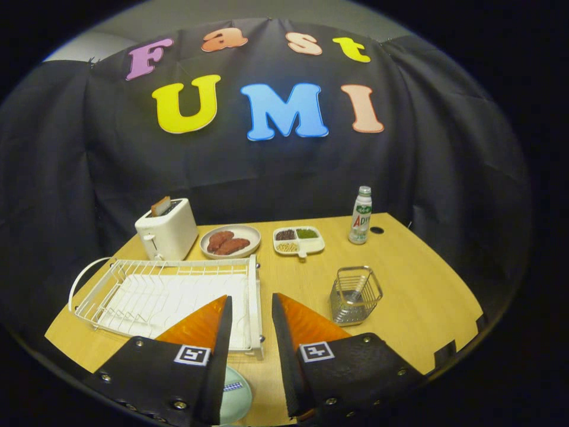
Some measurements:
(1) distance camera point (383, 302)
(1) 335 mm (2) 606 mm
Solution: (1) 335 mm
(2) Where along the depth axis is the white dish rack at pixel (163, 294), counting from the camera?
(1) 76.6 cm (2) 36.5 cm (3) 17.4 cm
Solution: (2) 36.5 cm
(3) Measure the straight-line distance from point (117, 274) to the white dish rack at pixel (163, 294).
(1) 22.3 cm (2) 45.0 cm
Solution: (1) 22.3 cm
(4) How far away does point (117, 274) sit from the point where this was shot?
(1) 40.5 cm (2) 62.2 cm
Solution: (1) 40.5 cm
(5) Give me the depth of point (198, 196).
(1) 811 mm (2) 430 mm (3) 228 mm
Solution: (1) 811 mm
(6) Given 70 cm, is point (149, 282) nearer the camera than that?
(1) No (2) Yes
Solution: (2) Yes
